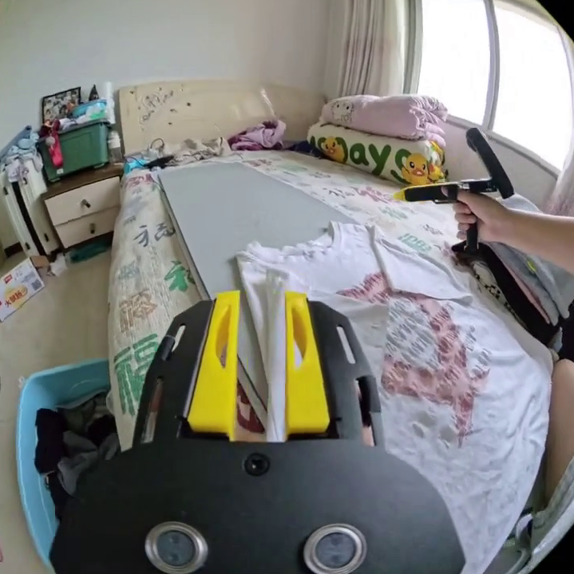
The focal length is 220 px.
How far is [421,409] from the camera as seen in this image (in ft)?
0.89

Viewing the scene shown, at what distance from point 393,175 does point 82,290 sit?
229.2 centimetres

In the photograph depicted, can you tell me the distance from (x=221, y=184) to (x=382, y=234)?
0.72 m

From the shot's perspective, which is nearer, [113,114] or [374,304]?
[374,304]

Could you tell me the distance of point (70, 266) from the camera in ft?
4.07

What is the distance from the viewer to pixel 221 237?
1.849 ft

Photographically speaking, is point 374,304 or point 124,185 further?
point 124,185

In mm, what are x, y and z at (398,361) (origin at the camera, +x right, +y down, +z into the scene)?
(185, 119, 333)

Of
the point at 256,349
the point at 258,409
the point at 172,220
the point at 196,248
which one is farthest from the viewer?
the point at 172,220

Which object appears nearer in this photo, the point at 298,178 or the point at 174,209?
the point at 174,209

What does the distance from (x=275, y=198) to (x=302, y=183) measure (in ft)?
1.14

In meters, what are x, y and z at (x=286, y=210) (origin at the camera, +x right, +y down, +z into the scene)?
(0.001, -0.260, 0.739)

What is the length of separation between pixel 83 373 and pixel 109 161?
170.4 cm

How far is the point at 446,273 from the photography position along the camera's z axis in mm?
538

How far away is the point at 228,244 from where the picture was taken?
0.54m

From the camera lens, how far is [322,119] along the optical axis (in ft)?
5.52

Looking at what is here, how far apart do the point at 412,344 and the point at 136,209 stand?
0.99 meters

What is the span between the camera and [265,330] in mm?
355

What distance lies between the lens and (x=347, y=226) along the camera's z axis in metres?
0.66

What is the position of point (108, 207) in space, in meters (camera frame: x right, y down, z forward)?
(-1.272, -0.582, 1.226)

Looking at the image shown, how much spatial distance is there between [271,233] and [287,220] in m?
0.10

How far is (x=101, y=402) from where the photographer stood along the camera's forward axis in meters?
0.53

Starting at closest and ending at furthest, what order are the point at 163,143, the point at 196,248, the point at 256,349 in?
1. the point at 256,349
2. the point at 196,248
3. the point at 163,143
